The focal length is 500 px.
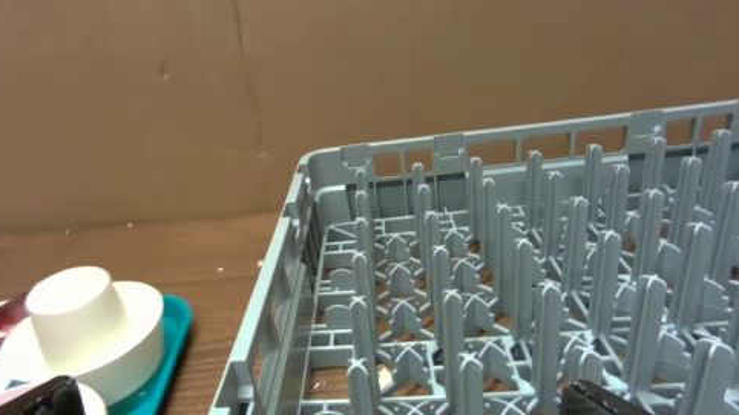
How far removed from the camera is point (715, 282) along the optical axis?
399 mm

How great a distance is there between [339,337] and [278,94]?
1.053ft

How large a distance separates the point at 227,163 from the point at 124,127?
0.136 m

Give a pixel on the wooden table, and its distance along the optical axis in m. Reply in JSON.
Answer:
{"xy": [223, 248], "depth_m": 0.561}

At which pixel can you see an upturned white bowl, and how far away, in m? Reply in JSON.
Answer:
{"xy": [85, 325], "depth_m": 0.320}

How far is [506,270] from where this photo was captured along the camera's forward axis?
16.36 inches

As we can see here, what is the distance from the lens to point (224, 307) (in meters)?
0.451

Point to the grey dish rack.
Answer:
[525, 317]

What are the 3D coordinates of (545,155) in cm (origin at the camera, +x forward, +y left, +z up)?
(55.2, -18.5, 5.5)

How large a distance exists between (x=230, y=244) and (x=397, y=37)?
301 mm

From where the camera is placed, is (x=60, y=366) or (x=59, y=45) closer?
(x=60, y=366)

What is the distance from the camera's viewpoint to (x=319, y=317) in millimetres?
415

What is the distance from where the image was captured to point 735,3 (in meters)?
0.554

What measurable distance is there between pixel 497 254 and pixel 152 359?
0.289 m

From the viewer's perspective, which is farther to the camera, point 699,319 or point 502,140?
point 502,140

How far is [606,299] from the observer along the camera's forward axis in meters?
0.344

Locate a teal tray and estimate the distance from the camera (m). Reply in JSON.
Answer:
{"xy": [172, 351], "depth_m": 0.377}

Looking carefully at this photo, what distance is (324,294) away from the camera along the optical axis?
0.422 metres

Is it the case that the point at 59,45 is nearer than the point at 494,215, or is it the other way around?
the point at 494,215

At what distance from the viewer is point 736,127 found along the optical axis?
50.0cm

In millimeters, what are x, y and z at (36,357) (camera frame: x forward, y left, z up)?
(317, 230, -104)
